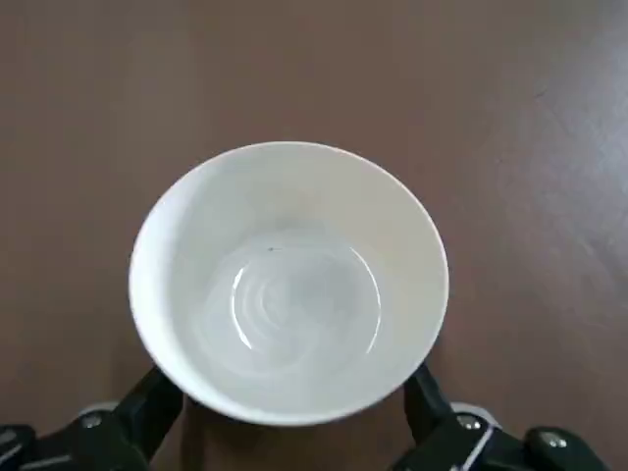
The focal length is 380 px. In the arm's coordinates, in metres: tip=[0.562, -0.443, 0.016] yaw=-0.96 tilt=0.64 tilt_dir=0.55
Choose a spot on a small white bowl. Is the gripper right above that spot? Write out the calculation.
Small white bowl: at (289, 285)
Going straight down, the gripper lands at: (296, 370)
Error right in the image ≈ -0.004 m
Error up in the image ≈ 0.040 m
Image right, in the arm's axes = (cos(yaw), sin(yaw)) = (cos(-0.96), sin(-0.96)) = (0.574, -0.819)
Image up, in the arm's axes = (-sin(yaw), cos(yaw)) = (0.819, 0.574)
Move = error right × image right + error up × image up = -0.004 × (0.574, -0.819) + 0.040 × (0.819, 0.574) = (0.030, 0.026) m
Goal = tip + move = (0.562, -0.443) + (0.030, 0.026) = (0.592, -0.417) m
Length of the move = √(0.030² + 0.026²) = 0.040 m
Lined up (within 0.02 m)? 0.040 ≥ 0.02, so no
